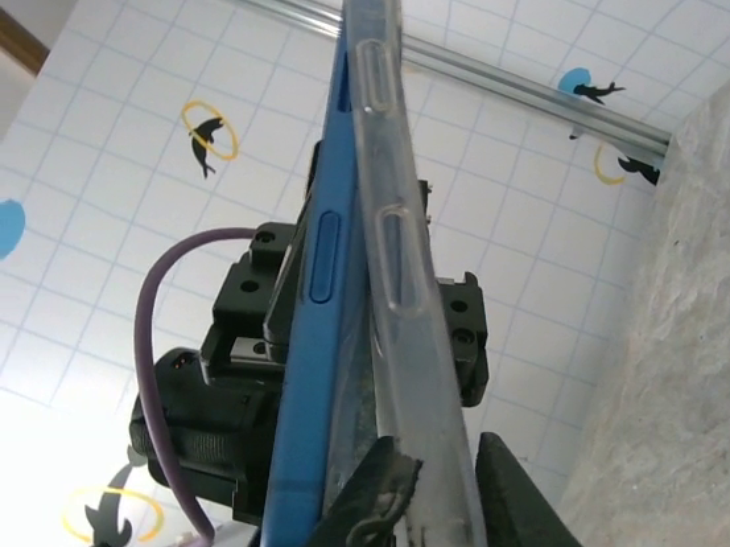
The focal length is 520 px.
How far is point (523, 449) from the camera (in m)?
0.745
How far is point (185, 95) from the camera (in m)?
0.792
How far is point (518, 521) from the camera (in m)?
0.063
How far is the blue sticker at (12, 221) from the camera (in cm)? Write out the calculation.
Actual size ≈ 7.5 cm
Edge pixels: (12, 200), (12, 250)
Apparent size = 250 − 200 = 50 px
Depth = focal length × actual size / apparent size = 520 × 7.5 / 50 = 78.0 cm
